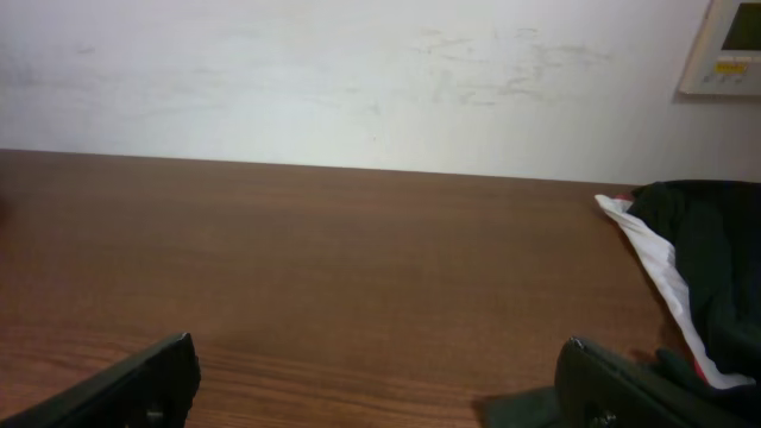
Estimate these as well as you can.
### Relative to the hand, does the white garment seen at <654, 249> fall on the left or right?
Right.

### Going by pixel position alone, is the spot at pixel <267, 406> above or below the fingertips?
Below.

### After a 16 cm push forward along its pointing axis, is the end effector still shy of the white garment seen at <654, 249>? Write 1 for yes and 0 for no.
1

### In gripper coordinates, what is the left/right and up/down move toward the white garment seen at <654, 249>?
30.4 cm right; 14.0 cm down.

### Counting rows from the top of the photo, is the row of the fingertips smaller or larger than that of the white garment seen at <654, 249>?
Larger.

